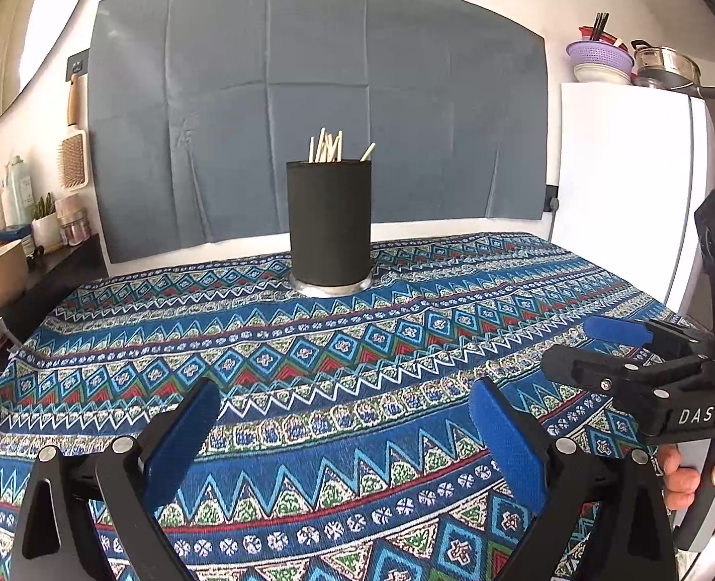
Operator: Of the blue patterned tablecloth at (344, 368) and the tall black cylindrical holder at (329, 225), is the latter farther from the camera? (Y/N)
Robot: Y
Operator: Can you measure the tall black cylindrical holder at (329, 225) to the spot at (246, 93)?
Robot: around 360 mm
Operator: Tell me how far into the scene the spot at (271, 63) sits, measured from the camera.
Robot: around 457 mm
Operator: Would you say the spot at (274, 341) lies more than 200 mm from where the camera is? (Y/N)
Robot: Y
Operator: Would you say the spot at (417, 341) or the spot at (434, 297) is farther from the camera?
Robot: the spot at (434, 297)
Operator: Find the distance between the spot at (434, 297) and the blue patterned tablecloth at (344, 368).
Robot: around 176 mm
